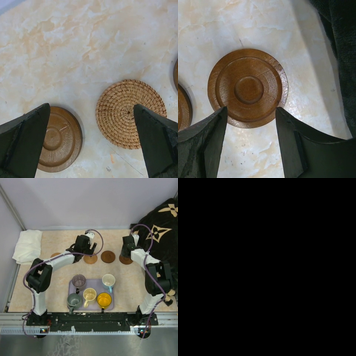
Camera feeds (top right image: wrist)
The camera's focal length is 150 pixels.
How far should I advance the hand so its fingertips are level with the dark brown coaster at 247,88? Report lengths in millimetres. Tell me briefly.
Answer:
51 mm in the pointing direction.
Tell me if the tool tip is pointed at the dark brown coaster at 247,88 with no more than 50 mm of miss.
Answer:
Yes.
